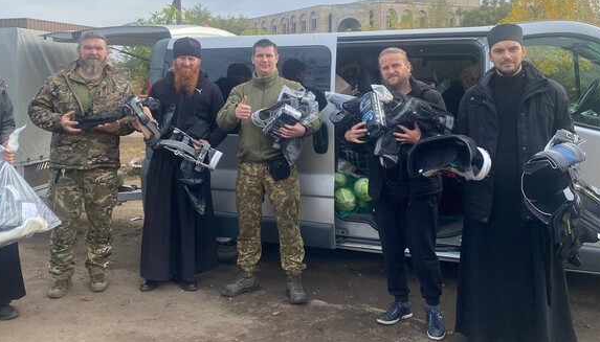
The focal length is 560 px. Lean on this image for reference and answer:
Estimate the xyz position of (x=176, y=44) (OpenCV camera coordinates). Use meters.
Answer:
(-1.01, -1.04, 4.49)

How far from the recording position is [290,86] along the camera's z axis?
14.4ft

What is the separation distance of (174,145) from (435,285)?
7.24 ft

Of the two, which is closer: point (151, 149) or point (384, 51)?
point (384, 51)

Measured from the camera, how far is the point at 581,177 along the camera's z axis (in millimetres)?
4194

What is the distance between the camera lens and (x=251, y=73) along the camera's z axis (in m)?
4.92

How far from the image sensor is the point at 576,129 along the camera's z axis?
13.7ft

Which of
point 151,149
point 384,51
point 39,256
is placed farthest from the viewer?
point 39,256

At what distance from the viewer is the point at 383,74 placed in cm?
390

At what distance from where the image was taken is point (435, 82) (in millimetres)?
6039

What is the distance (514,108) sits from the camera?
11.4 ft

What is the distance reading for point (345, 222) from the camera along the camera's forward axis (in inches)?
192

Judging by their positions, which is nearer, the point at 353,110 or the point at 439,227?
the point at 353,110

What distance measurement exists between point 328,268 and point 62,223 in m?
2.50

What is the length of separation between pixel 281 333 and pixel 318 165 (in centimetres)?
142

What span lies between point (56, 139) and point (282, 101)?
190cm

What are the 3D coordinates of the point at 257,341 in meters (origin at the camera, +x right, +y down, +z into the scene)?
(-0.30, 1.18, 3.85)

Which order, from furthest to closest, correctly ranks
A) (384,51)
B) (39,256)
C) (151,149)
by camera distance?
(39,256), (151,149), (384,51)

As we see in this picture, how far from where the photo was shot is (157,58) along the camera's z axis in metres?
5.03

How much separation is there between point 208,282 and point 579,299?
3128 millimetres

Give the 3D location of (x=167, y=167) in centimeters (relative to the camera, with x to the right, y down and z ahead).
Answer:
(-113, -3, 466)

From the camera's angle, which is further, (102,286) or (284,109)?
(102,286)

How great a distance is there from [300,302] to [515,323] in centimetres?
163
